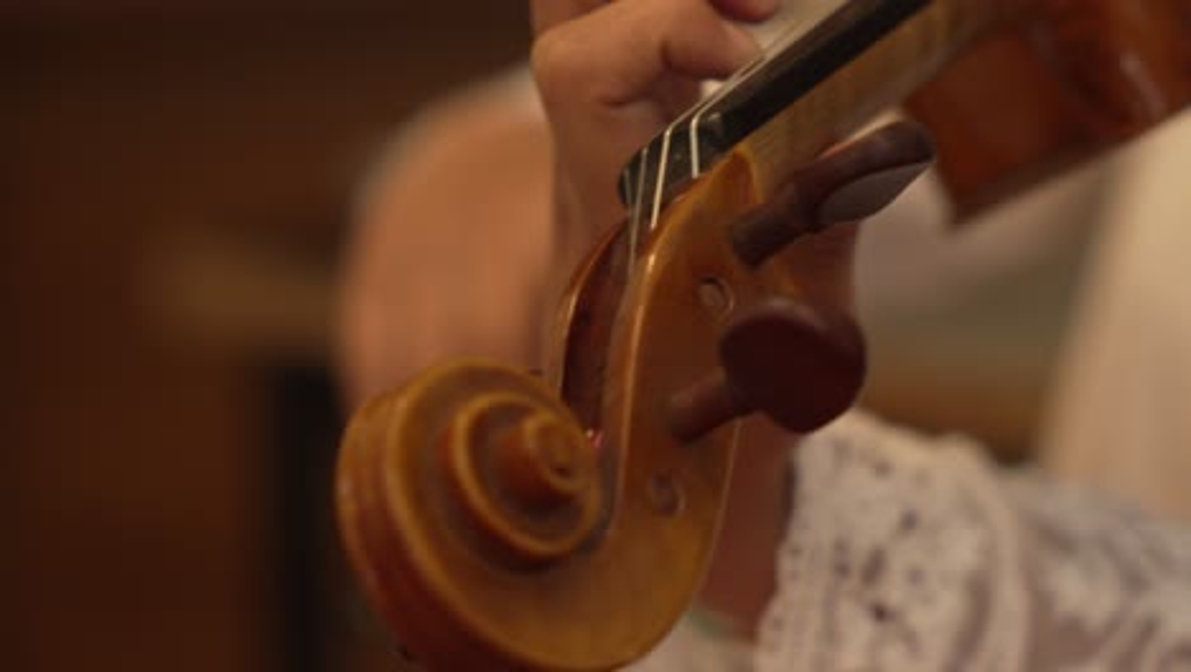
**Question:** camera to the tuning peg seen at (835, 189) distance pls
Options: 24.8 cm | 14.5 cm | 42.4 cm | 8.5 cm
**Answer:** 42.4 cm

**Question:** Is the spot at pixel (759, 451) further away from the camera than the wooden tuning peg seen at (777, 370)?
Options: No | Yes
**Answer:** Yes

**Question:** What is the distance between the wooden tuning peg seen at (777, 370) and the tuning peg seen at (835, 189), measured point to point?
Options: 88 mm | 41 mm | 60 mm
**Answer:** 41 mm

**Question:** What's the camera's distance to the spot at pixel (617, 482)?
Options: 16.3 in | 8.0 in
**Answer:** 16.3 in

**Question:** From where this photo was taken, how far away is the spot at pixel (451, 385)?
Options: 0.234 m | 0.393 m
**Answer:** 0.393 m

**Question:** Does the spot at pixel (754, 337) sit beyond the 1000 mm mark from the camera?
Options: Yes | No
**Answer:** No

